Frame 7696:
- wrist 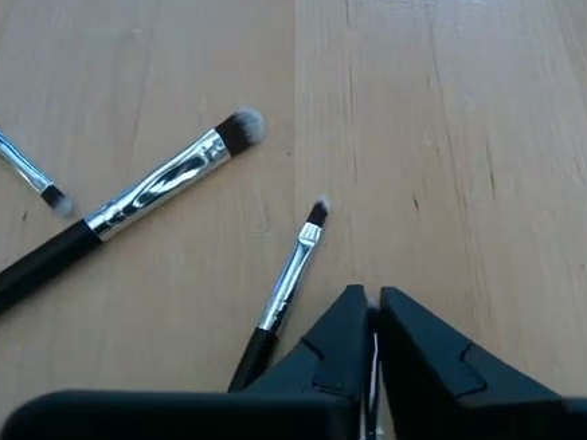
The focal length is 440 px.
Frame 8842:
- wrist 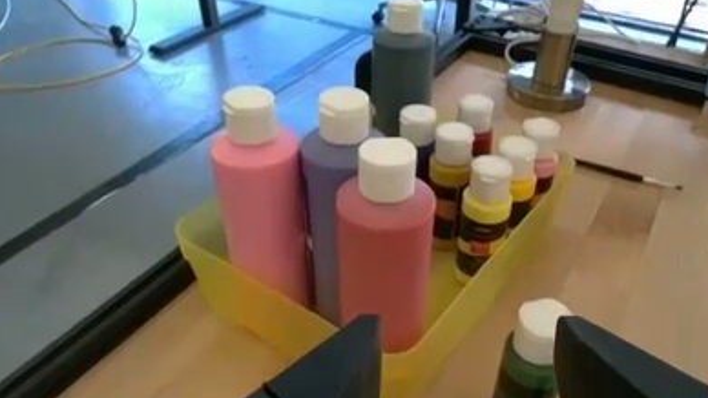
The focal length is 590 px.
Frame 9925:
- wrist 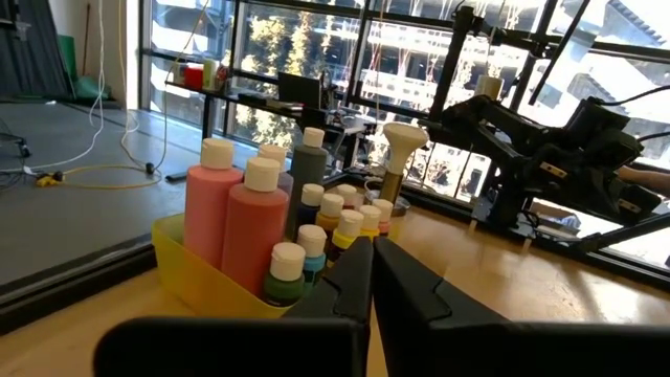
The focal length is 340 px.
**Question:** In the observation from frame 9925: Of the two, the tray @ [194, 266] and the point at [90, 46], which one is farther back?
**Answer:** point at [90, 46]

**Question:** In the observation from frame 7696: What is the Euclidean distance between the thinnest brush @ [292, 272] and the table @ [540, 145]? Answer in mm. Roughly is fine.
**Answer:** 65

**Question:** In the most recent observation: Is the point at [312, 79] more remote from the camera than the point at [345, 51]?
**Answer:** no

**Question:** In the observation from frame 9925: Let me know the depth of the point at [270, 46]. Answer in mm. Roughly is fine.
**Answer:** 3643

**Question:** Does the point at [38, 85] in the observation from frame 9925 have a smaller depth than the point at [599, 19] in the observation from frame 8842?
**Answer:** no

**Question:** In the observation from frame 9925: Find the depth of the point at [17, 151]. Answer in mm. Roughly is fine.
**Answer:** 2543

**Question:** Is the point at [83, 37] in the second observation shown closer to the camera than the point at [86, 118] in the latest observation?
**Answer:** yes

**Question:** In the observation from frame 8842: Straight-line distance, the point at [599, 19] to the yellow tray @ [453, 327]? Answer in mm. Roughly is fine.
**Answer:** 3085

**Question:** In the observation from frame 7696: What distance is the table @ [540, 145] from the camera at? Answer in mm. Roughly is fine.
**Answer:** 97

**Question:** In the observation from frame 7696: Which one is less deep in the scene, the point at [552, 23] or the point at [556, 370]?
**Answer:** point at [556, 370]

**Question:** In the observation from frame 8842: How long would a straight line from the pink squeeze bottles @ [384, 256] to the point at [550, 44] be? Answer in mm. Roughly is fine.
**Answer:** 457

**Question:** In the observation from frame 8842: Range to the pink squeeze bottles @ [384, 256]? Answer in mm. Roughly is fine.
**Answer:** 290

